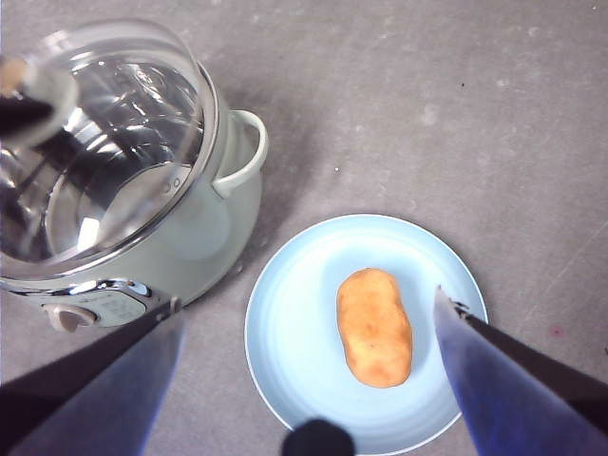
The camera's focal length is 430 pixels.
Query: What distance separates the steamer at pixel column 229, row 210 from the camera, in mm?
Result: 359 millimeters
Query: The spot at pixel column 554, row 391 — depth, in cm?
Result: 6.2 centimeters
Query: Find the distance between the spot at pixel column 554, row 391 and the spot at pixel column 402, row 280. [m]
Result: 0.327 meters
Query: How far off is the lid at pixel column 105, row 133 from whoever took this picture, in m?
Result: 0.440 meters
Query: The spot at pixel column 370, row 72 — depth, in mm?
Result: 506 millimeters
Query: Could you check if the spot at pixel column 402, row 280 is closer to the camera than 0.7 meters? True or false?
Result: true
